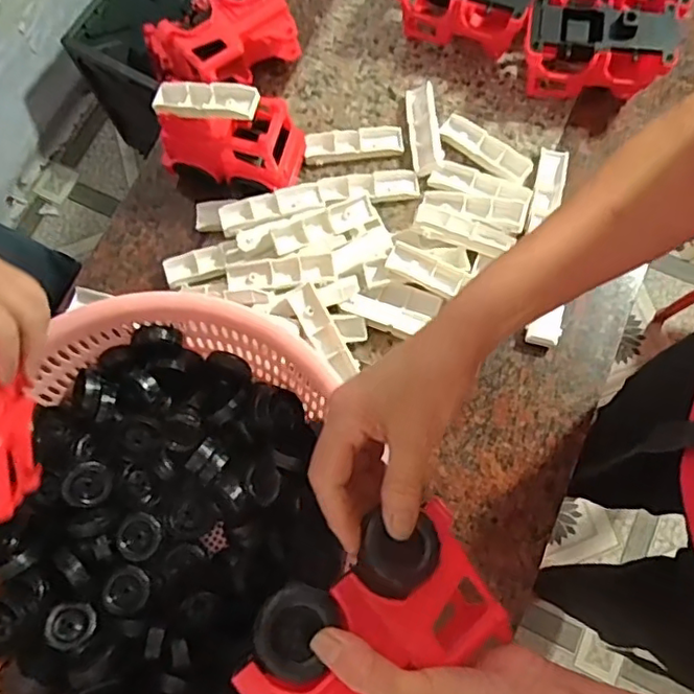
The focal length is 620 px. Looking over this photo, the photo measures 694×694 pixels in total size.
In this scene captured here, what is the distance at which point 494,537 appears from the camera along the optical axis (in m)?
0.608

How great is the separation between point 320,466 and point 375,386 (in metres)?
0.053

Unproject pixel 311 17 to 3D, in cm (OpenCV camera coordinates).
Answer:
(-4.4, -41.8, 78.8)

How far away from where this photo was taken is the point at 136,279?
70.6 cm

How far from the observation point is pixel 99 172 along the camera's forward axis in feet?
4.758

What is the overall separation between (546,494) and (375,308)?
254 millimetres

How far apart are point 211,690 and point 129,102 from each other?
1140 millimetres

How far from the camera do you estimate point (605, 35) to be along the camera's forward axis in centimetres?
64.7

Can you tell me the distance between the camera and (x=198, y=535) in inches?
23.92

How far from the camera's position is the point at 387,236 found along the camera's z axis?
0.677 m

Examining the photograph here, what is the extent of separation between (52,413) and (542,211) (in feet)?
1.812

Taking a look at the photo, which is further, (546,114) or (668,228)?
(546,114)

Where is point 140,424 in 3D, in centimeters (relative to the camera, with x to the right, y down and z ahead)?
(-19.3, 7.3, 58.0)

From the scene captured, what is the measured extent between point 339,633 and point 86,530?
1.091 feet

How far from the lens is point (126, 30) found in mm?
1257

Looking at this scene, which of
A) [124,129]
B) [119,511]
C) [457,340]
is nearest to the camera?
[457,340]

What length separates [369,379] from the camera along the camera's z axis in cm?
33.8

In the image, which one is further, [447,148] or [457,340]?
[447,148]

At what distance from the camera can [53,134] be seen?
1.440 metres

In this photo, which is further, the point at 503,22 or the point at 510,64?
the point at 510,64

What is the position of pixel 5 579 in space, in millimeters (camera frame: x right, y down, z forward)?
(-302, 206, 550)

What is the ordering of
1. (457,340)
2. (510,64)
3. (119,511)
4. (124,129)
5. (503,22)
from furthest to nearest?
(124,129) → (510,64) → (503,22) → (119,511) → (457,340)

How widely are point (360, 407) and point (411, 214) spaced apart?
431 millimetres
